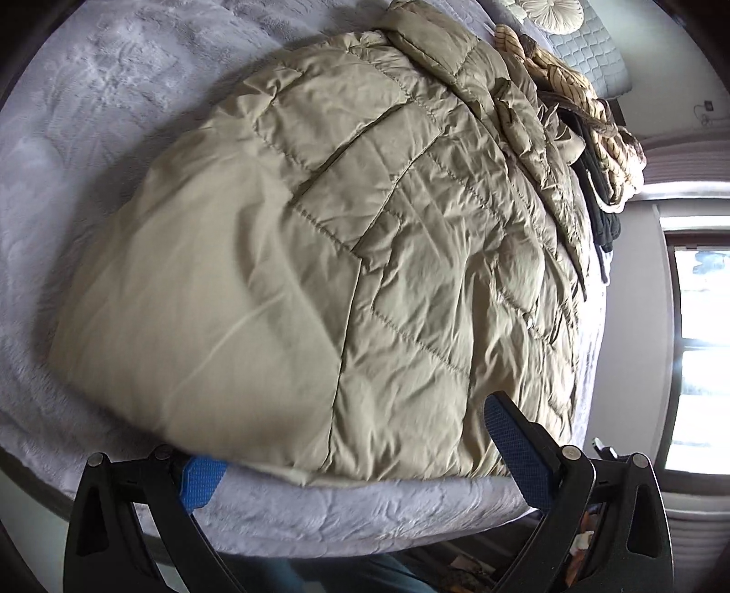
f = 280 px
Find a beige quilted puffer jacket. Give the pixel, then the depth in inches. Answer in JSON. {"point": [365, 237], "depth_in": 5.2}
